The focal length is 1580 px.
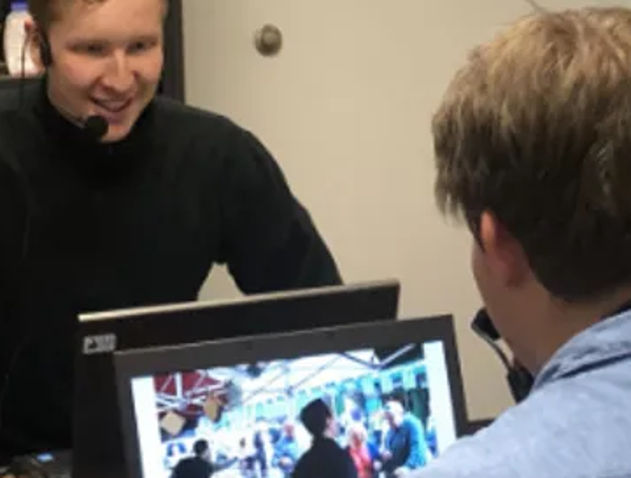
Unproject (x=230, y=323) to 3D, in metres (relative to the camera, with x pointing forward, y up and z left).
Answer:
(1.67, -0.09, 0.09)

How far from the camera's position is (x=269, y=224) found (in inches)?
92.1

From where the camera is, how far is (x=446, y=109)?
1012 millimetres

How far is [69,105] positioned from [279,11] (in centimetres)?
154

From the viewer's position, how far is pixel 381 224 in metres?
3.88

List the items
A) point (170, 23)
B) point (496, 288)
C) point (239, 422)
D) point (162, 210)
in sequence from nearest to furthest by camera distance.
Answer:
point (496, 288)
point (239, 422)
point (162, 210)
point (170, 23)

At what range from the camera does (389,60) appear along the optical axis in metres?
3.81

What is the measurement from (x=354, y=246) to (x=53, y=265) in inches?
67.3

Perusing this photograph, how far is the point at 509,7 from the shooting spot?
3.89 meters

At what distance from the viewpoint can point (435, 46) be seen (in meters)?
3.84

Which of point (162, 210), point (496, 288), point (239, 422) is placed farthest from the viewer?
point (162, 210)

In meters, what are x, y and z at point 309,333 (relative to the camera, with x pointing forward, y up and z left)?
(1.58, -0.09, 0.01)

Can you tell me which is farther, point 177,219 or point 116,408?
point 177,219

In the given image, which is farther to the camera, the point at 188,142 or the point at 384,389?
the point at 188,142

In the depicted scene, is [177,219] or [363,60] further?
[363,60]

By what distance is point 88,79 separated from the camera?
7.13ft

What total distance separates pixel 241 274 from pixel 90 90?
371mm

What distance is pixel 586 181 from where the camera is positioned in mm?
940

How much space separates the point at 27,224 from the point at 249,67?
5.10 ft

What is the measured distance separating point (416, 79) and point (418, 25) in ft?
0.43

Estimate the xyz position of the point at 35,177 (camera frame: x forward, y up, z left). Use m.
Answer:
(2.23, 0.09, 0.39)

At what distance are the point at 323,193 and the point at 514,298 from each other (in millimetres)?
2825

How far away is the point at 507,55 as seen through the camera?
3.23ft
